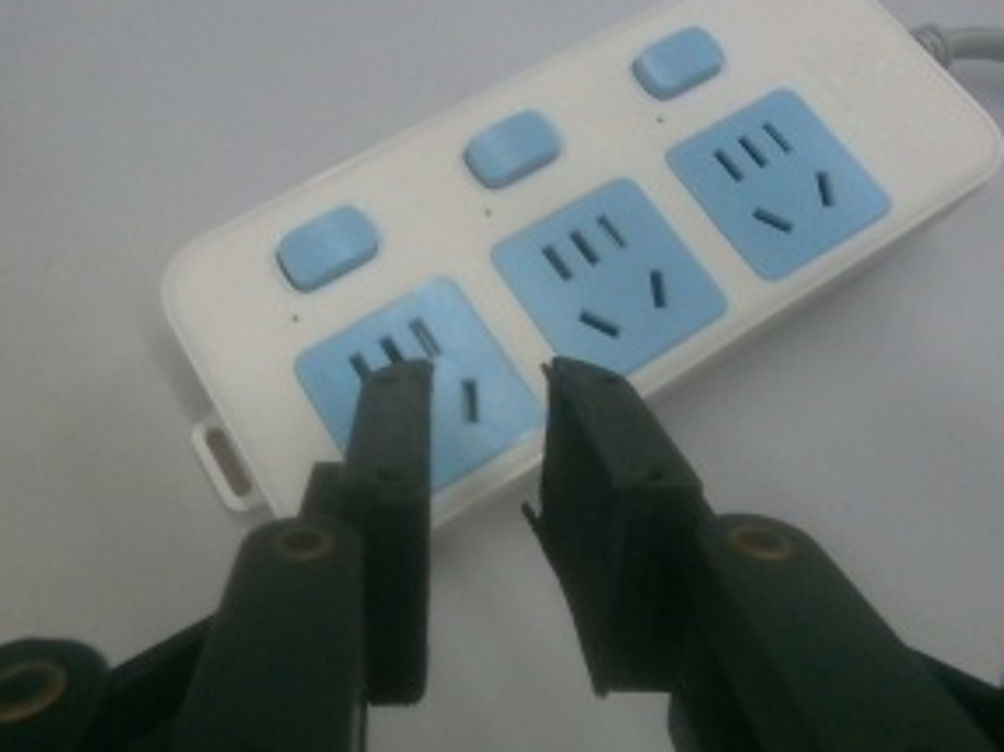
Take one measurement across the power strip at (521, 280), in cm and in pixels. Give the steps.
Real size: about 17.7 cm
Edge pixels: (202, 442), (938, 70)
Size in pixels = sqrt((938 - 202)^2 + (442 - 70)^2) = 825 px
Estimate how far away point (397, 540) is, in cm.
7.5
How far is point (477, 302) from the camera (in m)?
0.143
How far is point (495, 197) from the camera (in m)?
0.150
